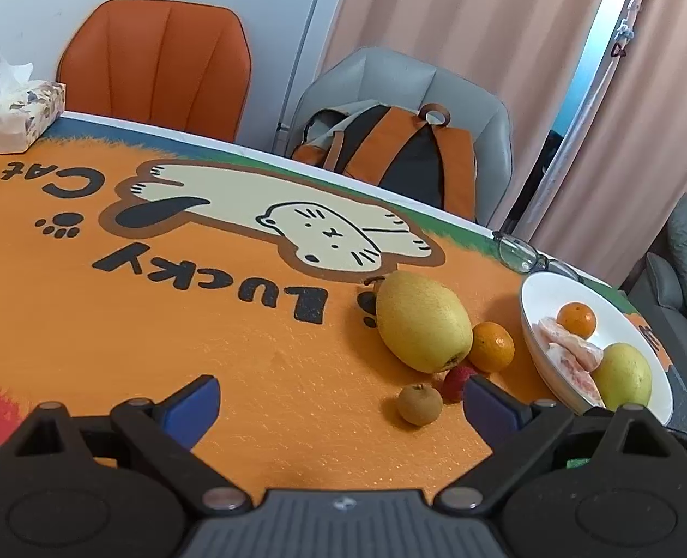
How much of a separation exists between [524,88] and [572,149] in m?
0.33

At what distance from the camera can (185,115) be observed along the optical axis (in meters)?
0.89

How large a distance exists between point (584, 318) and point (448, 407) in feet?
0.61

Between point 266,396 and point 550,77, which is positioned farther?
point 550,77

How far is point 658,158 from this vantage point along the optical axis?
139.8cm

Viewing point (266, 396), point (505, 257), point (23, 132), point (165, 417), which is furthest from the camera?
point (505, 257)

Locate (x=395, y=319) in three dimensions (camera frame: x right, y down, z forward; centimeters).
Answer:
(3.4, 2.6, 26.3)

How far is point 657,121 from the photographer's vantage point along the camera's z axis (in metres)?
1.29

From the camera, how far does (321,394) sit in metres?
0.24

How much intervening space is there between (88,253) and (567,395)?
38.7 cm

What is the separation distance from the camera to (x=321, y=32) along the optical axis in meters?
0.91

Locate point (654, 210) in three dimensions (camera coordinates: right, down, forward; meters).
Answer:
(1.542, -0.348, 1.562)

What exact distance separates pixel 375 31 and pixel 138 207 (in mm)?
1298

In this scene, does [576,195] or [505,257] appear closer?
[505,257]

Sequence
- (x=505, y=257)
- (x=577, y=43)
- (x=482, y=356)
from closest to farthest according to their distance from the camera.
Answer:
1. (x=482, y=356)
2. (x=505, y=257)
3. (x=577, y=43)

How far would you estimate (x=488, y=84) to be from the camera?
135.6 cm

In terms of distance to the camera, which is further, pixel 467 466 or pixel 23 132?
pixel 23 132

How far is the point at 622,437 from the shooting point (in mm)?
70

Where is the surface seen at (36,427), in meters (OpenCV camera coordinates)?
(-0.073, 0.035, 0.071)

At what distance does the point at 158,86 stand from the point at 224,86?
171 mm

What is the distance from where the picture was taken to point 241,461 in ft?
0.63

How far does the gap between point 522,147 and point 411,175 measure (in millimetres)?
1038

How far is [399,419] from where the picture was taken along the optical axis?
246 mm
